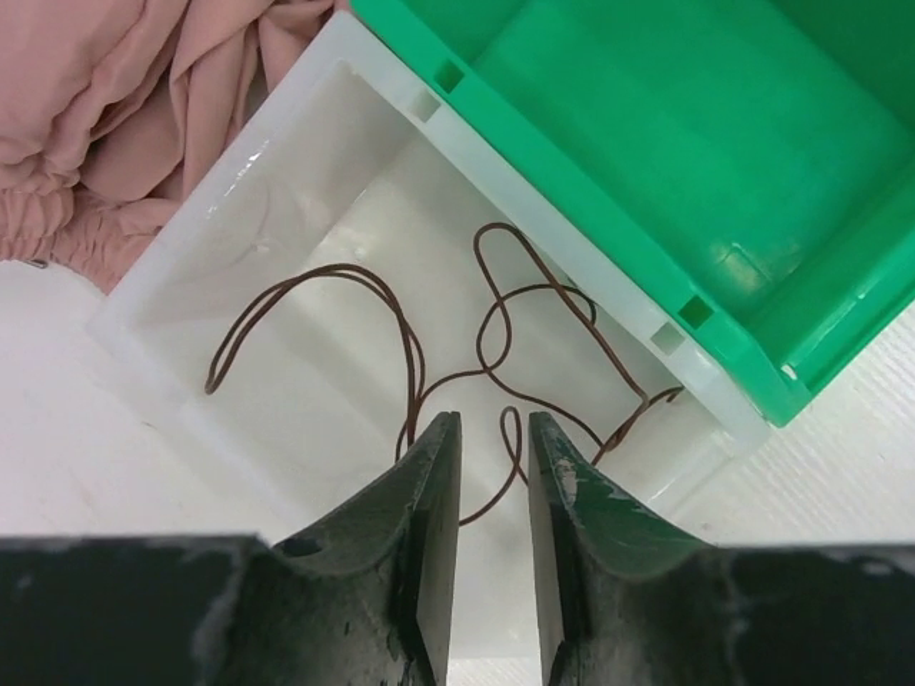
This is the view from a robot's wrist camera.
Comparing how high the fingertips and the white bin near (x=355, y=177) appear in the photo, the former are lower.
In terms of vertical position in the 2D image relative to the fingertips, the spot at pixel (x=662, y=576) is further down.
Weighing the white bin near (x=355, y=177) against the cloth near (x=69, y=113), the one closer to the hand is the white bin.
